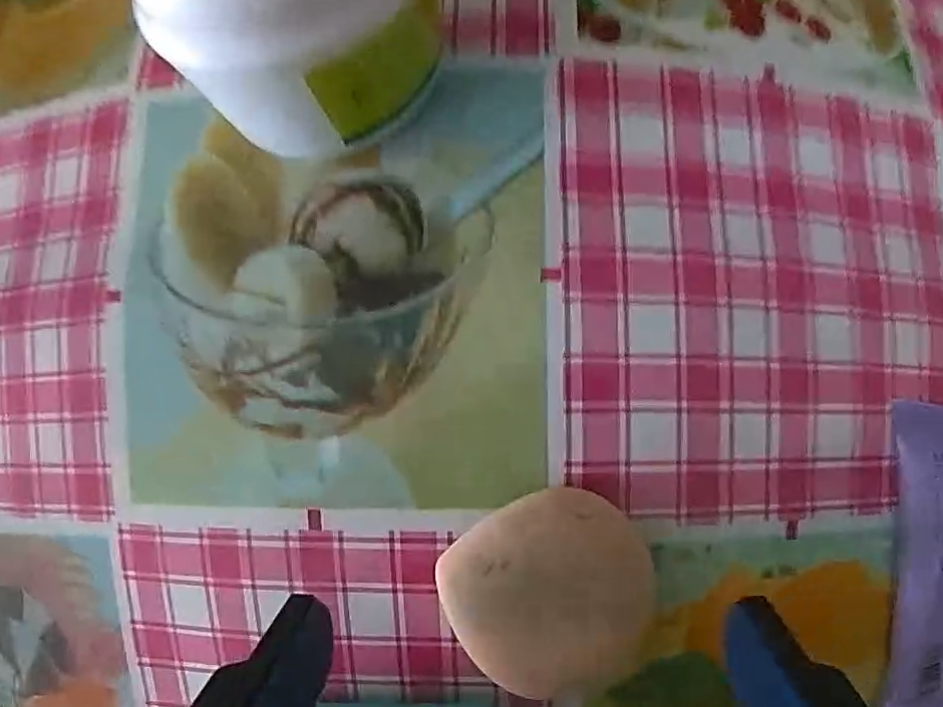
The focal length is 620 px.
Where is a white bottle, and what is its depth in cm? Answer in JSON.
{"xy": [250, 4], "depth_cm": 6.8}
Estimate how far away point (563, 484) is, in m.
0.148
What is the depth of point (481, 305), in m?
0.145
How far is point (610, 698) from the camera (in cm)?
15.4
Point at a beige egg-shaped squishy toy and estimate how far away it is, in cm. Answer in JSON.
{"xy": [545, 593], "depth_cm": 13.4}
